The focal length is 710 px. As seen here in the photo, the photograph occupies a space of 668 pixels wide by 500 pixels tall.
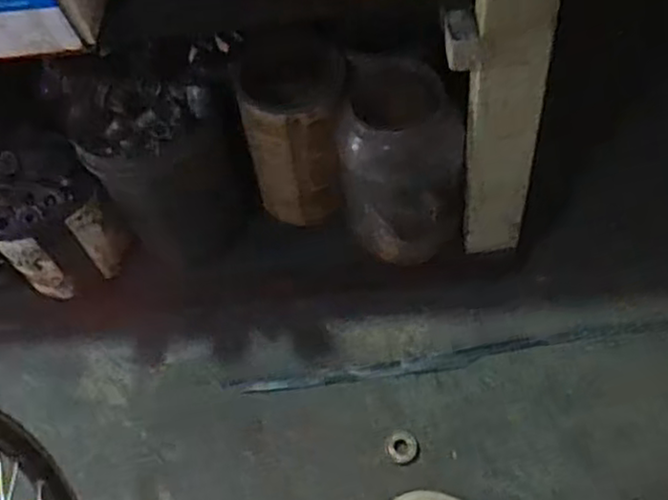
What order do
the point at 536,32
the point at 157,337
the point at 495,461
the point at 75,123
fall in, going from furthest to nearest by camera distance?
the point at 157,337 > the point at 495,461 > the point at 75,123 > the point at 536,32

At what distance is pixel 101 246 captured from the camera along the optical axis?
3.043 feet

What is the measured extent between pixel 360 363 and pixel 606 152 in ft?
2.100

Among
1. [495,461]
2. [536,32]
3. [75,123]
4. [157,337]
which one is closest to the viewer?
[536,32]

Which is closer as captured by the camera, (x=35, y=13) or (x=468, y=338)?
(x=35, y=13)

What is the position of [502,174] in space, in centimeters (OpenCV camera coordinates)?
(19.0, -8.5, 79.1)

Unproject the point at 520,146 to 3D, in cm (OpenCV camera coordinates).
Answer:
(19.9, -11.0, 74.7)

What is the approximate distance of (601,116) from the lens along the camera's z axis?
1277mm

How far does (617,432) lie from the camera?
2.879 ft

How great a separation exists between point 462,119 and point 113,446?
0.604 m

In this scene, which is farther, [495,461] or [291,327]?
[291,327]

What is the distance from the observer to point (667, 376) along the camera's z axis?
2.928 feet

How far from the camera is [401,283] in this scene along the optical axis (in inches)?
38.37

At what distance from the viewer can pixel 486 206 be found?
0.839 m

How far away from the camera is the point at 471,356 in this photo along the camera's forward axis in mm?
939

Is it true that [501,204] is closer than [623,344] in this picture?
Yes

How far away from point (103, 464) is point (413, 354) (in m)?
0.420

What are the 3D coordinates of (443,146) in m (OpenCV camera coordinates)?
(0.123, -0.115, 0.785)

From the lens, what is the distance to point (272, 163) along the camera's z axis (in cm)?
86.6

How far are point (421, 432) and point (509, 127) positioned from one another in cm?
40.5

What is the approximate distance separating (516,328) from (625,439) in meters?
0.187

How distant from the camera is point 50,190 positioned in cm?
85.3

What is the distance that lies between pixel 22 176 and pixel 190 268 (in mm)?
254
